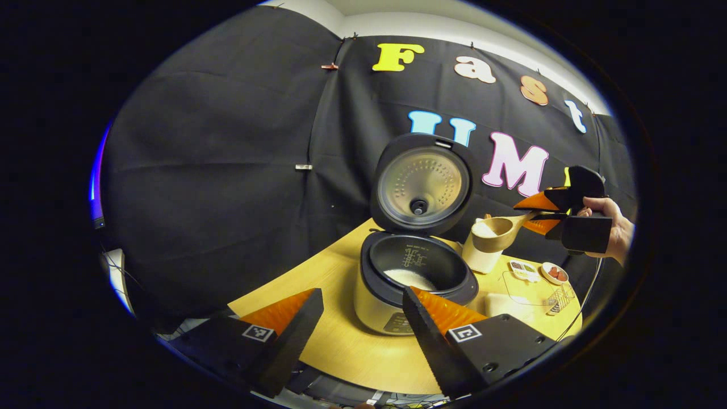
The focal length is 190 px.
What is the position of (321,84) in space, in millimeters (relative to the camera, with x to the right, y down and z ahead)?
(-246, -789, 774)

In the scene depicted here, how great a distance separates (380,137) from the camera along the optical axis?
33.40 inches

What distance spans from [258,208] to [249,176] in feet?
0.56

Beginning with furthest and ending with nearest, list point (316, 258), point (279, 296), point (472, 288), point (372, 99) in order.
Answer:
point (372, 99) > point (316, 258) > point (279, 296) > point (472, 288)

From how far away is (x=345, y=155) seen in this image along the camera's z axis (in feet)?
3.02

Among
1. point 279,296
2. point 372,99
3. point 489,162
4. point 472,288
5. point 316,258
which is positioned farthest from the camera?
point 372,99

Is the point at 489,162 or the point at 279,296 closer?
the point at 279,296

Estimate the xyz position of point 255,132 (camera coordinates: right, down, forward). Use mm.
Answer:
(-447, -351, 580)

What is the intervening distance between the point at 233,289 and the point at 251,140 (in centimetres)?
77.0

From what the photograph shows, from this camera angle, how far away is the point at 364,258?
31.8 cm

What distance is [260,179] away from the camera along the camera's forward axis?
2.232ft

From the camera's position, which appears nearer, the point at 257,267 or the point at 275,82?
the point at 275,82

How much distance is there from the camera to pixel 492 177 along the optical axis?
698 mm

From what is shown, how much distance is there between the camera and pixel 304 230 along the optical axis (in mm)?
961

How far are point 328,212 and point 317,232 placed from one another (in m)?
0.14

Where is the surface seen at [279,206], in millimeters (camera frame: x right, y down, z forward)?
(-416, -8, 811)

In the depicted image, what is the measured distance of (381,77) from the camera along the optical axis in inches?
29.76

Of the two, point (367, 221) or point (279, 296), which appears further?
point (367, 221)

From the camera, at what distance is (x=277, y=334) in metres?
0.07

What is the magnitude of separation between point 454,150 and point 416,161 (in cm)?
8.3

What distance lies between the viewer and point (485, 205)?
73.7 cm

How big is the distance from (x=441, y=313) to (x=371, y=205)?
31.8 centimetres

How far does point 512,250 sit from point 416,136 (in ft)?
2.86
